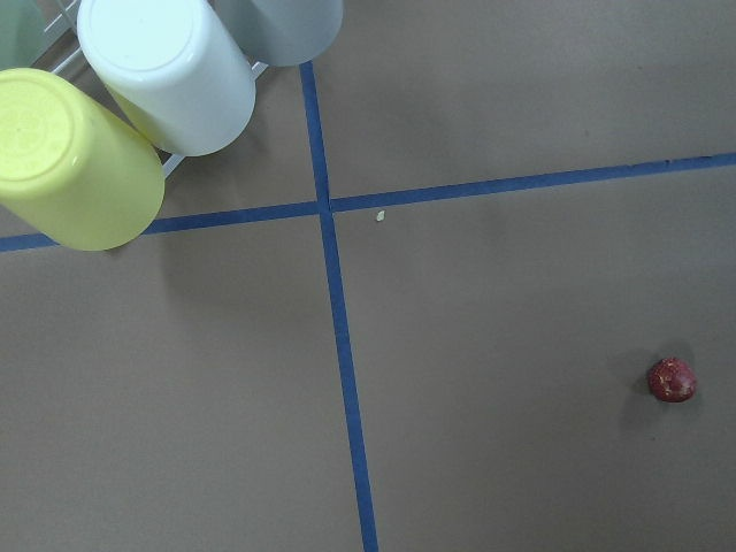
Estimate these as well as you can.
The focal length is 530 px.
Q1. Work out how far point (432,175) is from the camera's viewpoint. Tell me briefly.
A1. Measured from the camera, point (432,175) is 396 millimeters away.

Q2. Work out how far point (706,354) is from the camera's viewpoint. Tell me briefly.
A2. Measured from the camera, point (706,354) is 396 millimeters away.

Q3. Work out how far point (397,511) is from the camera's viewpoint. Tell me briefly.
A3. Measured from the camera, point (397,511) is 368 millimeters away.

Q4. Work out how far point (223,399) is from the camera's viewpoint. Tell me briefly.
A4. Measured from the camera, point (223,399) is 367 millimeters away.

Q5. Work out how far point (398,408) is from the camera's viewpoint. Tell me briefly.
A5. Measured from the camera, point (398,408) is 376 millimeters away.

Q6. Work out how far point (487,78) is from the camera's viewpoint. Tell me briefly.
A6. Measured from the camera, point (487,78) is 407 millimeters away.

